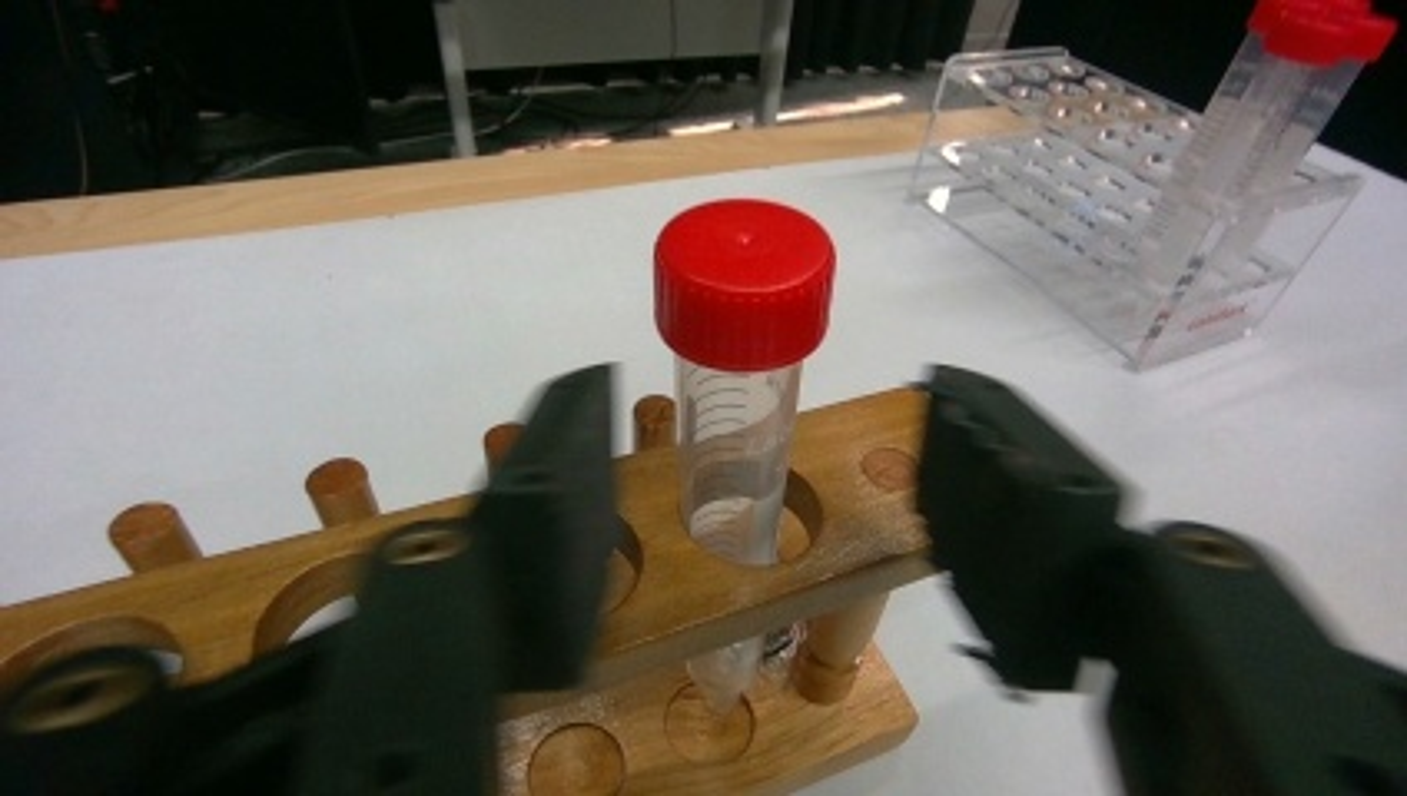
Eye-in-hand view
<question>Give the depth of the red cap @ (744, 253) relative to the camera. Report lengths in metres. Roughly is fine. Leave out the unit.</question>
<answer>0.07</answer>
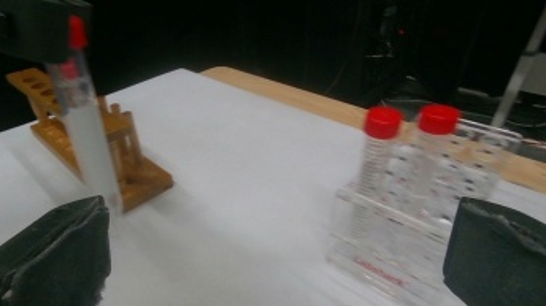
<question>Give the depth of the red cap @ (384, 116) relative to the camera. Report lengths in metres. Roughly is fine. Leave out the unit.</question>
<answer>0.20</answer>
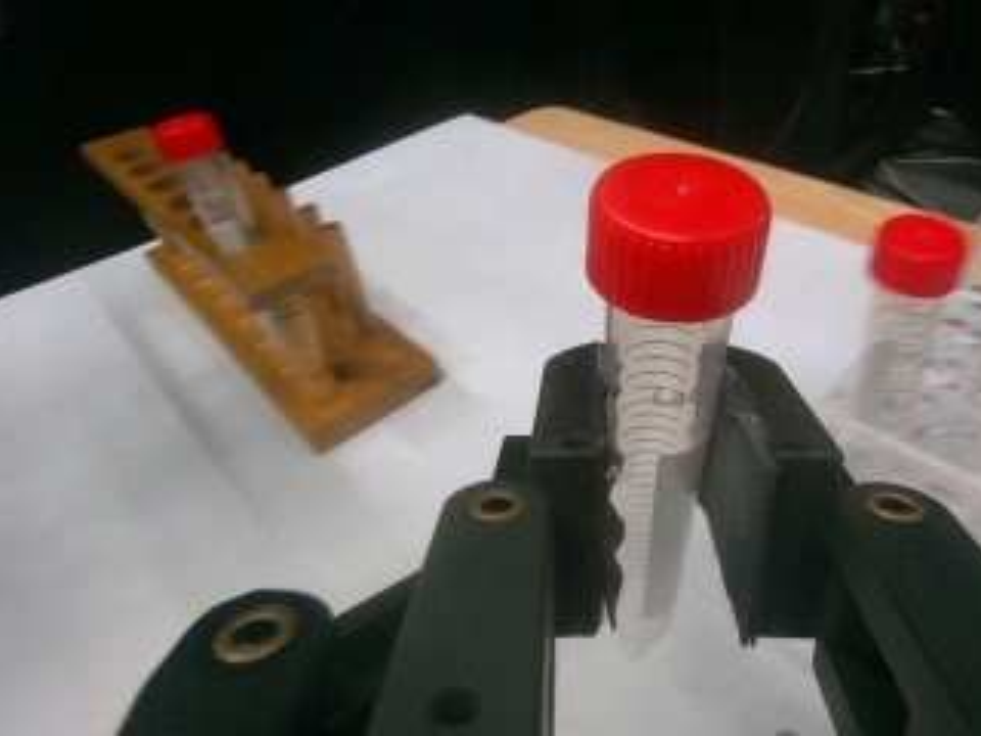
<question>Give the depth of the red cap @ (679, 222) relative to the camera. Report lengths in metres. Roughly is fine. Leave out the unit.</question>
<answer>0.06</answer>
